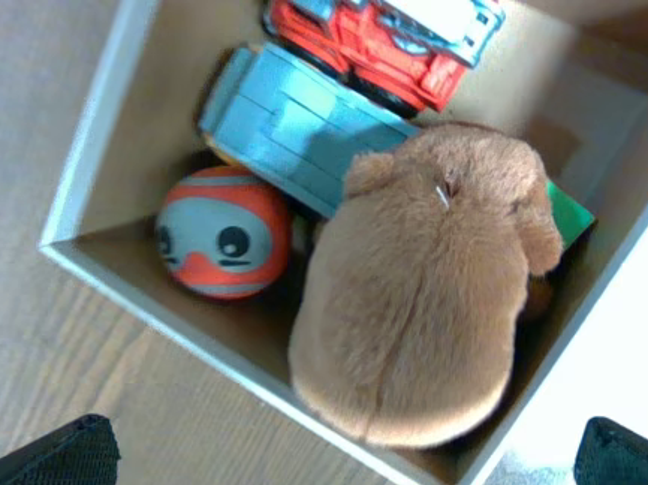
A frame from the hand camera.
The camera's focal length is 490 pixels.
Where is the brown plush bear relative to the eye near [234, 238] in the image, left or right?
Right
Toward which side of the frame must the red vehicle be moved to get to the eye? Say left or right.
Left
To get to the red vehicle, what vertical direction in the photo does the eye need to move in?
Up
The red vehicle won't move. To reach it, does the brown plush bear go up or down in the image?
Up
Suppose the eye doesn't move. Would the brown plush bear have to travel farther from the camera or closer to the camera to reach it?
Farther
